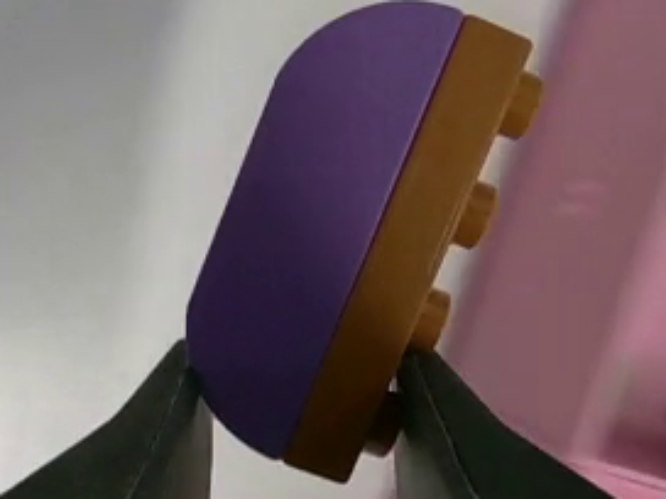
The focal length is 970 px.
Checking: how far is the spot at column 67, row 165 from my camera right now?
26.2 cm
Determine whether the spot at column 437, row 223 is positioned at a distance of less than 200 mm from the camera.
Yep
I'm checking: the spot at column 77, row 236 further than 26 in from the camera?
Nope
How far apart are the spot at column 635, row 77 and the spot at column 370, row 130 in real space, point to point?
19.1 cm
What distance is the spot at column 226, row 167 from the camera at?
28.3 cm
